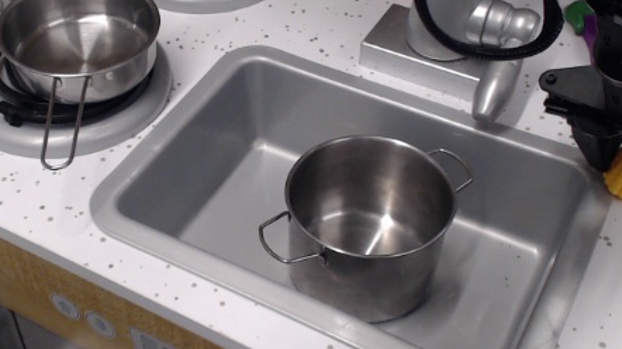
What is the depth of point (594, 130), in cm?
44.2
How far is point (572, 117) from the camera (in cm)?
44.7
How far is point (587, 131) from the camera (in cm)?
44.4
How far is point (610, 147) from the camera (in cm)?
47.7
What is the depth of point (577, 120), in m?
0.45
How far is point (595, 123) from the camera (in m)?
0.44
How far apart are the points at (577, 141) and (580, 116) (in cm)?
1.8
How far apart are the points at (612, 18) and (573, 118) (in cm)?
9.5
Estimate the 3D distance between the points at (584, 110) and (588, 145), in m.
0.02
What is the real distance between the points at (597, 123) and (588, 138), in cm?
1.0
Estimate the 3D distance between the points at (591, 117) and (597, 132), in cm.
0.9
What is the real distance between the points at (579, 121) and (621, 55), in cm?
7.1
